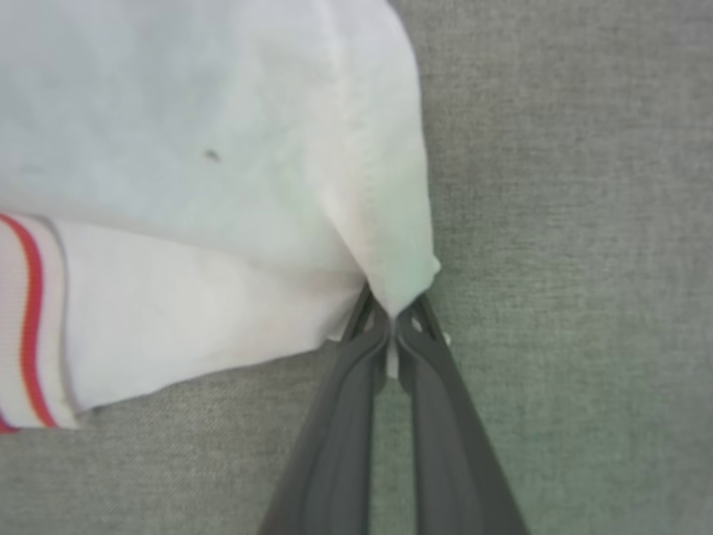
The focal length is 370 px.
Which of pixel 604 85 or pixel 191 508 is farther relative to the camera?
pixel 191 508

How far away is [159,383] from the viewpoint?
9.7 cm

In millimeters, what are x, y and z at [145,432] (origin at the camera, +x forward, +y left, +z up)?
(100, 56, -44)

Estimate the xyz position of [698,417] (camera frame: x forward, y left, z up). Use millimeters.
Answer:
(95, -100, -44)

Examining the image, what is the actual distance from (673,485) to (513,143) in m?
0.114

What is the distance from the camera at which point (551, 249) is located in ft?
0.294

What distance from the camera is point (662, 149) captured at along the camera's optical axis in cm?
8.5

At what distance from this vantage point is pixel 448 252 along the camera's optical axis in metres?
0.091

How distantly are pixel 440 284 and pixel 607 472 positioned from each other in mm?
77

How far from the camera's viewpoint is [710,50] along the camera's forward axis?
0.082 metres

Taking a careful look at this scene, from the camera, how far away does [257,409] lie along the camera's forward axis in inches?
3.87

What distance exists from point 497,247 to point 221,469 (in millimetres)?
96

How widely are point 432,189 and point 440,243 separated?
14 mm

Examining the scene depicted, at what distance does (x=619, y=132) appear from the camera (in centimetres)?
8.5

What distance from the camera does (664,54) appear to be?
0.272ft

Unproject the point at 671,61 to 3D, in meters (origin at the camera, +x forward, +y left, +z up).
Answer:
(0.083, -0.081, 0.053)

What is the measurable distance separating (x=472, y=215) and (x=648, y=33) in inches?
2.56

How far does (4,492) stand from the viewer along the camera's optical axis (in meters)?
0.106

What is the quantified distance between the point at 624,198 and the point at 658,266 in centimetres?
2.1
